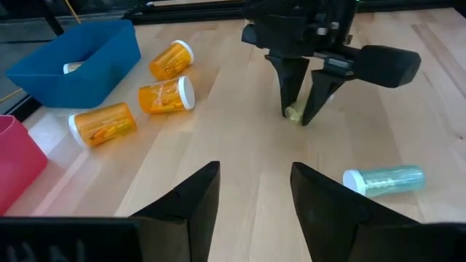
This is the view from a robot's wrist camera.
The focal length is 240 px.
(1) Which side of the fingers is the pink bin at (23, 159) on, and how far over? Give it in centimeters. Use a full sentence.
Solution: Centering the tool tip on the pink bin at (23, 159) calls for a sideways translation of 25.7 cm to the left.
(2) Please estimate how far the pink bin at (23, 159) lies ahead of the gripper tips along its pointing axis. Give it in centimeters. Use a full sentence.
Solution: Looking down the gripper's axis, the fingertips are behind the pink bin at (23, 159) by 14.8 cm.
